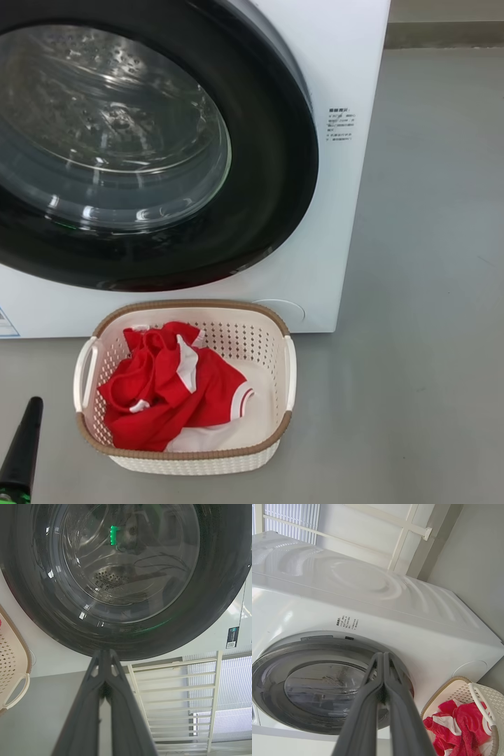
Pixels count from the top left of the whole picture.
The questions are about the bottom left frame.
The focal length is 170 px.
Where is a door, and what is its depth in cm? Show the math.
Location: (216, 609)
Endpoints: (6, 582), (243, 582)
Size in pixels = 243 - 6 = 237 px
Real size ~ 46.0 cm
Depth = focal length * real size / size in pixels = 170 * 46.0 / 237 = 33.0 cm
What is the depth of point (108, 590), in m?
0.414
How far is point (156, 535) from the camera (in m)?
0.337
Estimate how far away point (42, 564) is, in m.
0.342
